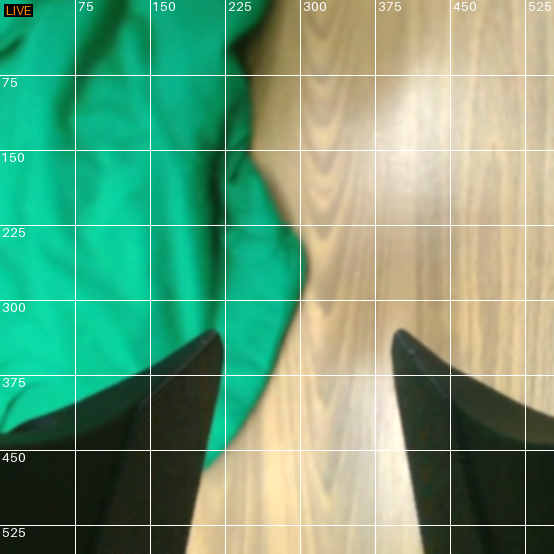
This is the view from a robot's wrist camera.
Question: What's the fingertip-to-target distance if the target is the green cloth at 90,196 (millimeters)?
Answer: 141 mm

